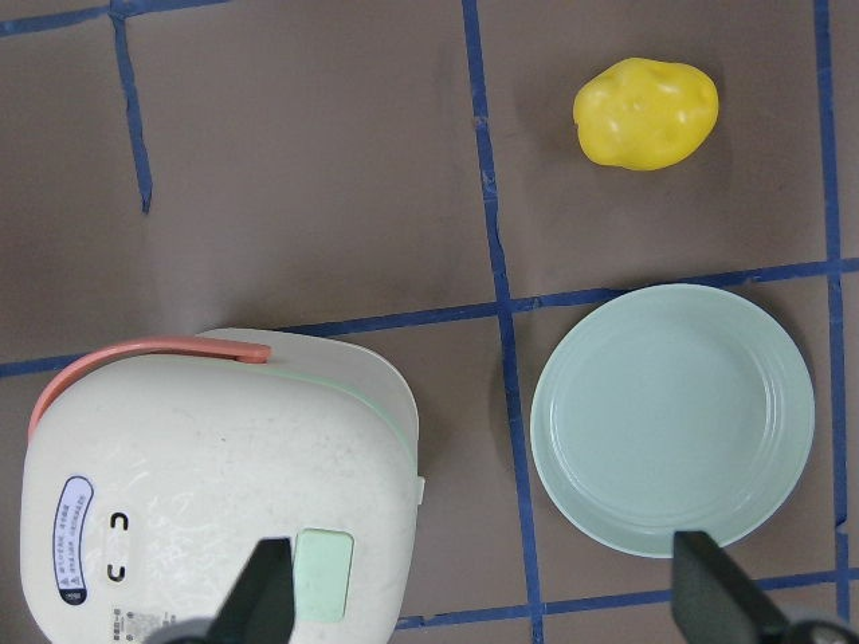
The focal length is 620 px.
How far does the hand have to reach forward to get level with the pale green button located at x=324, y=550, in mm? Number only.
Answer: 121
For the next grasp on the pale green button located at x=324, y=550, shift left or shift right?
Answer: left
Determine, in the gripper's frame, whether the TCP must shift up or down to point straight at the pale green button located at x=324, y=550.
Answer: down
